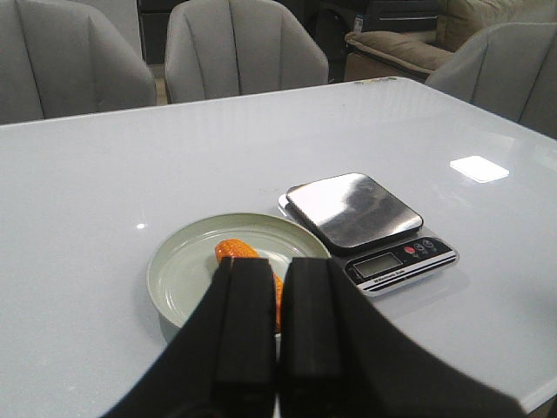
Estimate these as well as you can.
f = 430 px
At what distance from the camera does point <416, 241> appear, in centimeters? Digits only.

51.9

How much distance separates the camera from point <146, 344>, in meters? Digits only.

0.401

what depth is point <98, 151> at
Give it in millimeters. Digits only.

720

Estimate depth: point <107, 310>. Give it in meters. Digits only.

0.433

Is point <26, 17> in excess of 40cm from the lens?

Yes.

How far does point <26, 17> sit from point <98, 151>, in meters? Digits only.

0.525

